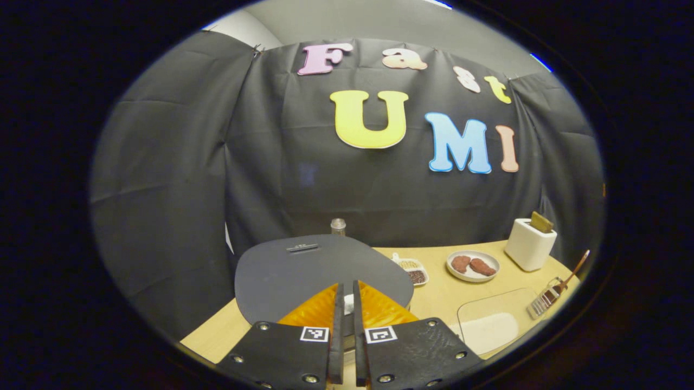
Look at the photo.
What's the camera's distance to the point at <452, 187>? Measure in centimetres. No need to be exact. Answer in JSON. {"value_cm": 66}
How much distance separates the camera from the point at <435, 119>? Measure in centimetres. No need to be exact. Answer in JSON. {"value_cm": 63}
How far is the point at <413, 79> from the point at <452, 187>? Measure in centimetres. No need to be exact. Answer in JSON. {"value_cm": 61}
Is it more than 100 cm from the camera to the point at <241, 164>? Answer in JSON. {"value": false}
